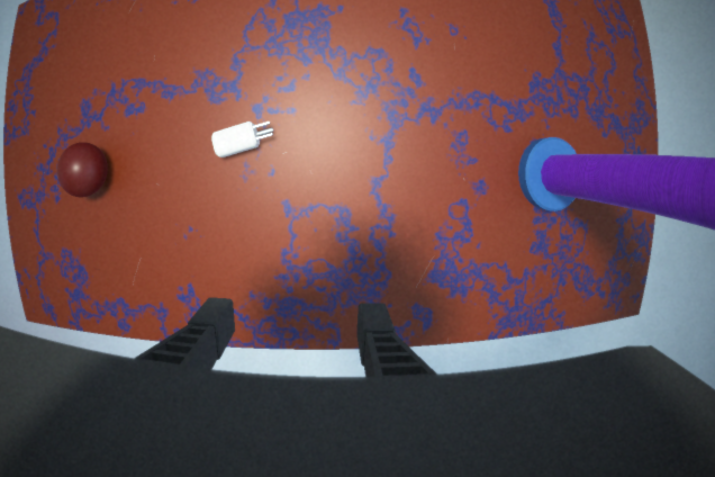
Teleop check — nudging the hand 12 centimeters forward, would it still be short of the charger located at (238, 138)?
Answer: yes
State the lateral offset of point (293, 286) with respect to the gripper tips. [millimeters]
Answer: left: 31 millimeters
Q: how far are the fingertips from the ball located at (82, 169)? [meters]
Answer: 0.354 meters
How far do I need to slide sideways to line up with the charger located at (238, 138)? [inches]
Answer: left: 3.3 inches
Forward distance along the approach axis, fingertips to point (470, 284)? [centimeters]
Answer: 28.1 centimeters
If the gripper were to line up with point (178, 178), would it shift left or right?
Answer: left
